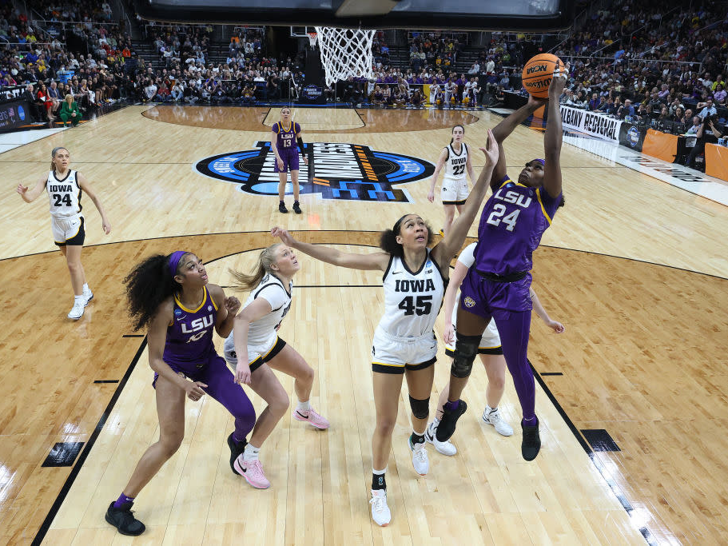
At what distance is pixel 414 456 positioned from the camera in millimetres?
4060

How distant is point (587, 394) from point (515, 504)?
160cm

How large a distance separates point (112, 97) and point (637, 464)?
2479cm

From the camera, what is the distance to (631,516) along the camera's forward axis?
369 centimetres

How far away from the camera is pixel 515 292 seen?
11.4ft

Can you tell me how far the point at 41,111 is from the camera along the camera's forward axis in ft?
59.8

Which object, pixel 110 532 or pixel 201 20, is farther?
pixel 110 532

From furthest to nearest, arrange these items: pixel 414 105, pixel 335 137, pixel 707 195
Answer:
pixel 414 105, pixel 335 137, pixel 707 195

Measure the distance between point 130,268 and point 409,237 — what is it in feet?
16.8

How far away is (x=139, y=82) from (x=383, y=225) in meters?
19.7

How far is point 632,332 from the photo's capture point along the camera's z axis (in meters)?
6.15

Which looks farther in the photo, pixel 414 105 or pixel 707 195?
pixel 414 105

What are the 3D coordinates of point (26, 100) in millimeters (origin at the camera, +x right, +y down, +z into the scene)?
(-9750, -4993, 17740)

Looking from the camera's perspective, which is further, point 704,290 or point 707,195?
point 707,195

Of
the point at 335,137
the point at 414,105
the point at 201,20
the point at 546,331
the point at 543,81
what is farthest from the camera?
the point at 414,105

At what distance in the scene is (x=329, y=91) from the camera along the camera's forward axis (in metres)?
25.8

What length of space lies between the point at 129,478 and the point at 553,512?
8.76ft

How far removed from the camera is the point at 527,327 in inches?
138

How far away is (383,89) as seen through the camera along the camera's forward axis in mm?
25665

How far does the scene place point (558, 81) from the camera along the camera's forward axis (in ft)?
10.5

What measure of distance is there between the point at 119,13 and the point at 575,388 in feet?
104

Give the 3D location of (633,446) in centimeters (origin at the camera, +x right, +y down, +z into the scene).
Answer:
(194, 125, 437)

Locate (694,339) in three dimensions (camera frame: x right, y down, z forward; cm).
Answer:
(328, 66, 602)
